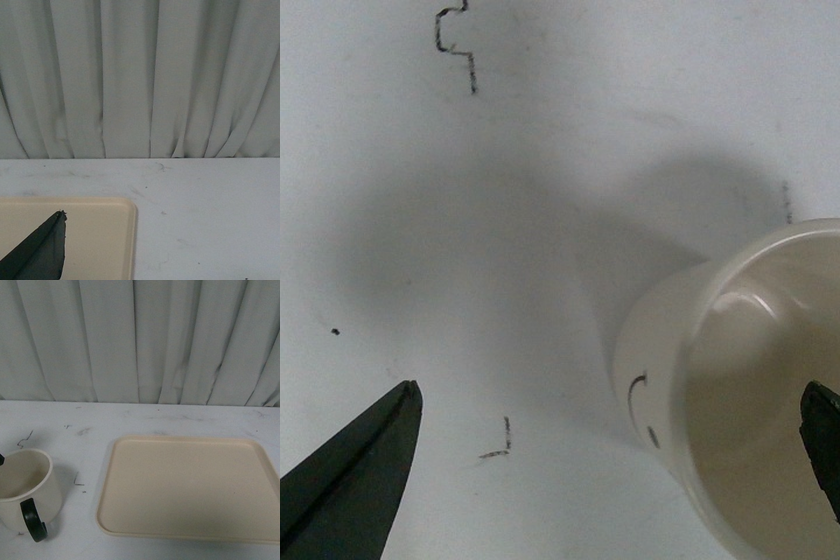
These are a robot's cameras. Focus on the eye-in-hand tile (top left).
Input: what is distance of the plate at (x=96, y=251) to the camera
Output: 40.1 centimeters
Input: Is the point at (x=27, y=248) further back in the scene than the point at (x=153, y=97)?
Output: No
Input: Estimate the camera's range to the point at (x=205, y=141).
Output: 59.2 centimeters
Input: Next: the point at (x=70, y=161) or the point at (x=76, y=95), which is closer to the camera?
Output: The point at (x=76, y=95)
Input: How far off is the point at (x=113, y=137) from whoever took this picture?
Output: 58.5 centimeters
